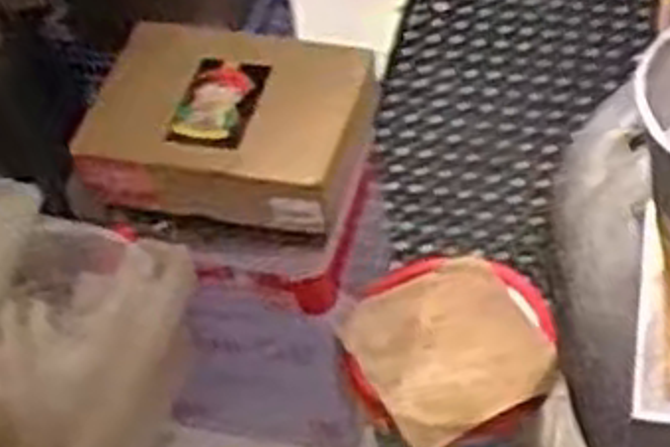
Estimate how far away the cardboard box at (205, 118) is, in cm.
145.1
